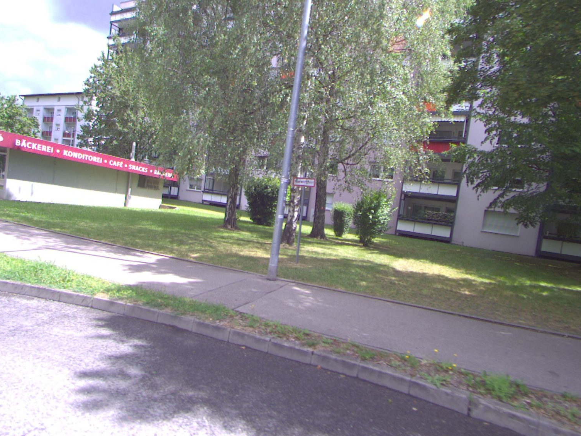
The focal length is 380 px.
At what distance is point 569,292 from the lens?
36.4ft

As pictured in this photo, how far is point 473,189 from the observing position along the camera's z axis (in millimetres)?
26832

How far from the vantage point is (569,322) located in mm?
7053

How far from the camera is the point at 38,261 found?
19.2 feet

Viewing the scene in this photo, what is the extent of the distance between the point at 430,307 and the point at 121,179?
2357cm

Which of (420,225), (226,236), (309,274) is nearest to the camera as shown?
(309,274)

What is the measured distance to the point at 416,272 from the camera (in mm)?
11343

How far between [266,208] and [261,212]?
400 mm

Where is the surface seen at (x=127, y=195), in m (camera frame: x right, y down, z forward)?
(-11.41, -1.54, 25.93)

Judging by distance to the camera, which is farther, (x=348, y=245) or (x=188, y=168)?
(x=348, y=245)

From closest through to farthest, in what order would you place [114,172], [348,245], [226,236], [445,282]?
[445,282], [226,236], [348,245], [114,172]

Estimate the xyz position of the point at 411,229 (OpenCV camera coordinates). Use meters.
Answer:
(8.57, 0.83, 27.71)

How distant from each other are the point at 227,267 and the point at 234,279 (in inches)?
44.1

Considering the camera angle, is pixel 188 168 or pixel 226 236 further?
pixel 226 236

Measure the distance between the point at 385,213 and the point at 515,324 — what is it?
10103mm

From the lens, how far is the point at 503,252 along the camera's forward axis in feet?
79.8

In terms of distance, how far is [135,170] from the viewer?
25.3 m

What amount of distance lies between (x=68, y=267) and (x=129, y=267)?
1.05m

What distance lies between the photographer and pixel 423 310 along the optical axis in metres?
6.46

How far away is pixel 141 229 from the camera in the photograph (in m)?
12.6

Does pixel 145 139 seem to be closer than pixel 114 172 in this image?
No

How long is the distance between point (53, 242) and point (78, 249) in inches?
35.5

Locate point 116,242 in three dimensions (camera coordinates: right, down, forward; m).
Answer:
(-4.51, 0.61, 9.59)
